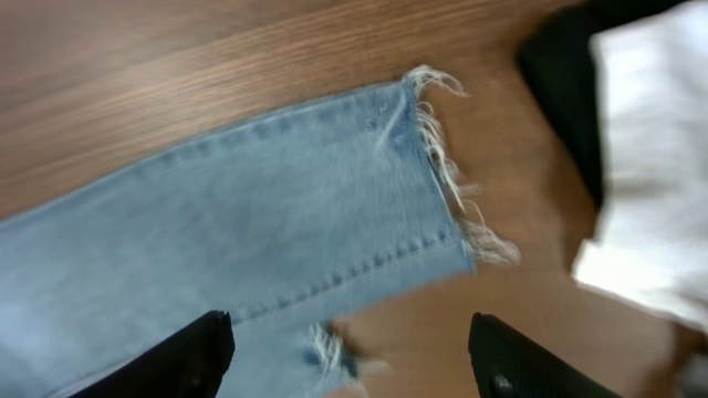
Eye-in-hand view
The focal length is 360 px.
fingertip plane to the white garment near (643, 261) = 3.5 in.
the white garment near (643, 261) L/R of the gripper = Right.
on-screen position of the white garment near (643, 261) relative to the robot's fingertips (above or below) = Above.
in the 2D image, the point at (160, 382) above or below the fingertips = Below.
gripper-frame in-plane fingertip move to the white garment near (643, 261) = 6.2 in to the right and 1.6 in down.
